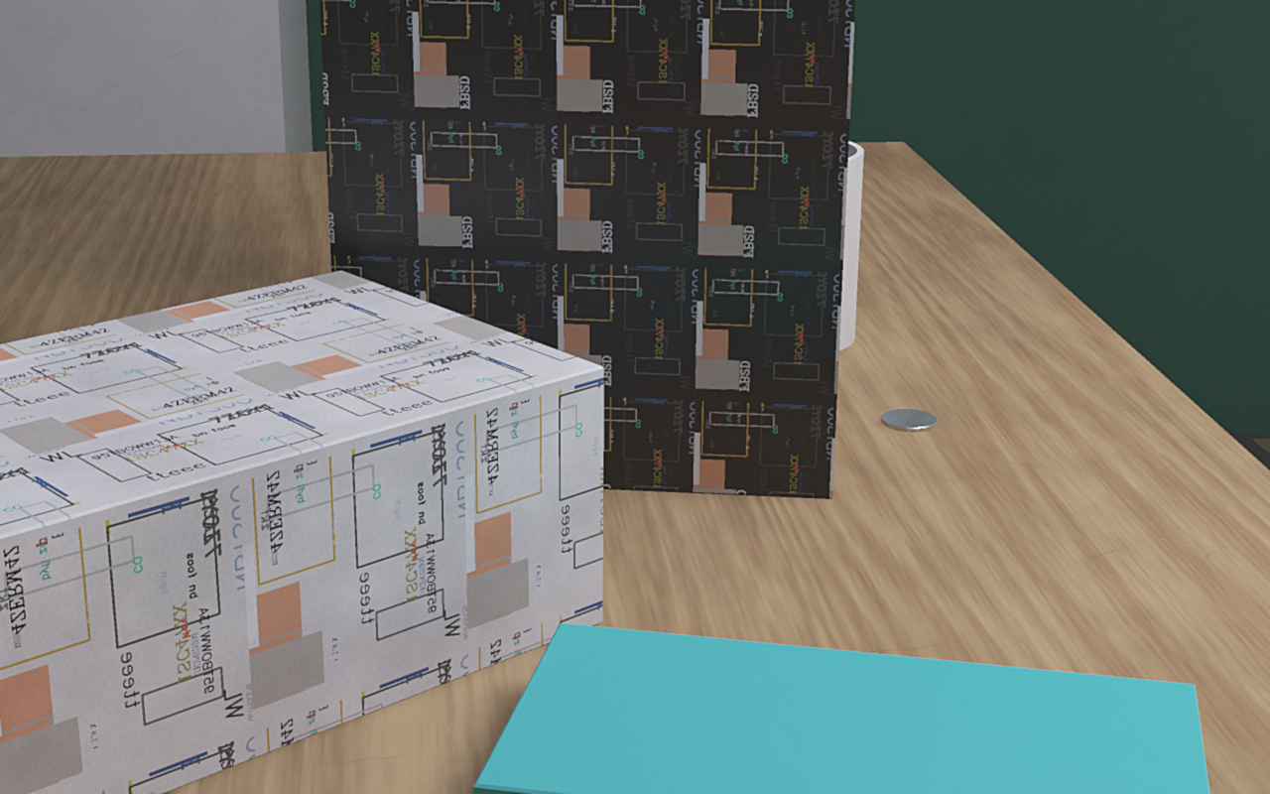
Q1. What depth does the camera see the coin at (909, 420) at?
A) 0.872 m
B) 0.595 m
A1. A

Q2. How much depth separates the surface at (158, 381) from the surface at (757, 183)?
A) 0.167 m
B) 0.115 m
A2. B

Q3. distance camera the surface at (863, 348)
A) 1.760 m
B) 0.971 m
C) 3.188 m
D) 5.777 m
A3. B

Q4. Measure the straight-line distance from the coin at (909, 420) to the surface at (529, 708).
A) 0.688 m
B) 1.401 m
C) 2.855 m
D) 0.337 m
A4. D

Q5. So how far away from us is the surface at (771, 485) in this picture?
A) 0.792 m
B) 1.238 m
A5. A

